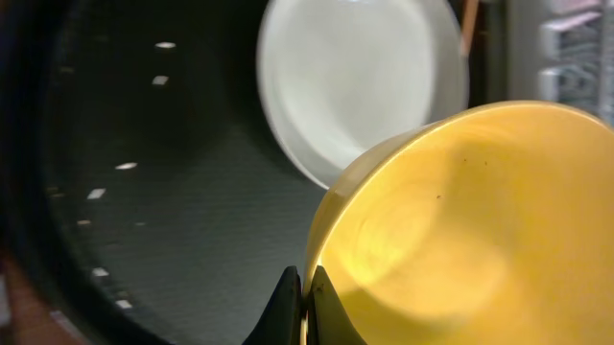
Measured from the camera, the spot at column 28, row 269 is 152 mm away.
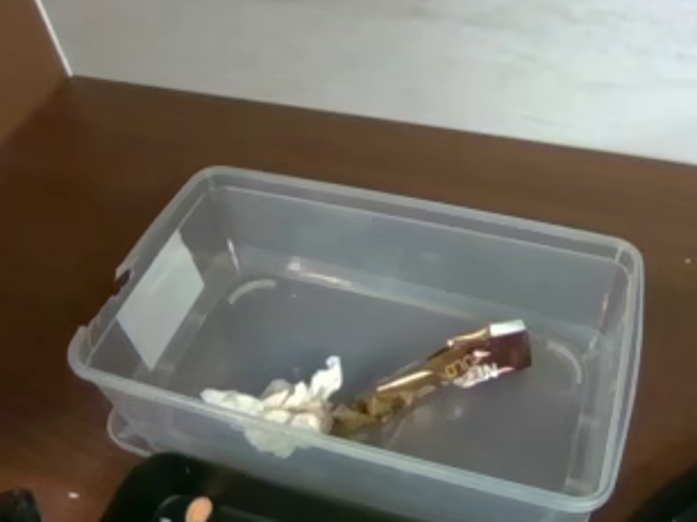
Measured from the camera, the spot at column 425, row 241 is 517 mm away.
